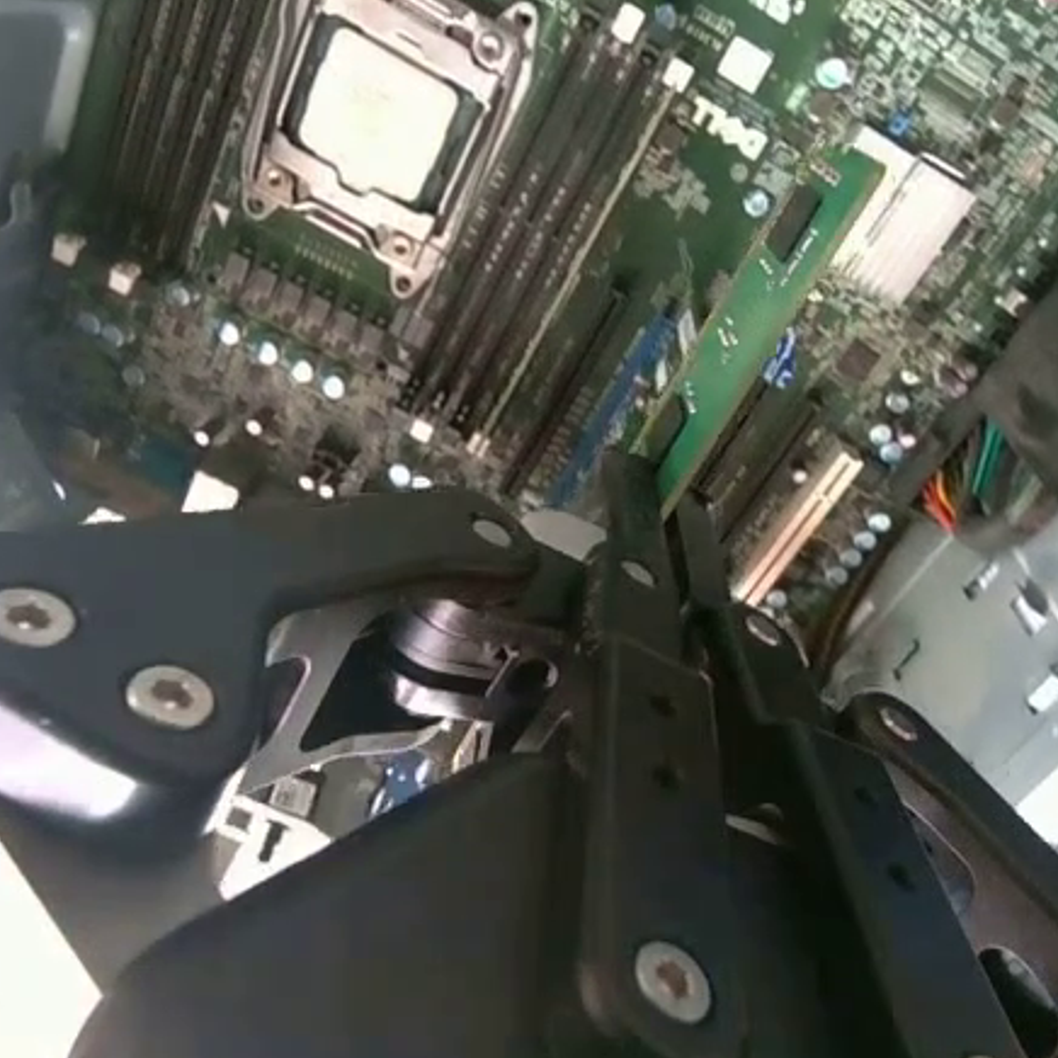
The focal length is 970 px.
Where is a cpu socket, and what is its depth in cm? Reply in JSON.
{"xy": [396, 86], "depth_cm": 30.1}
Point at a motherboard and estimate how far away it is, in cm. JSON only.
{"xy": [401, 241], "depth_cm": 32.5}
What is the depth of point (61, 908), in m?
0.067
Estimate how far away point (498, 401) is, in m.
0.351
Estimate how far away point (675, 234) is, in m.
0.325
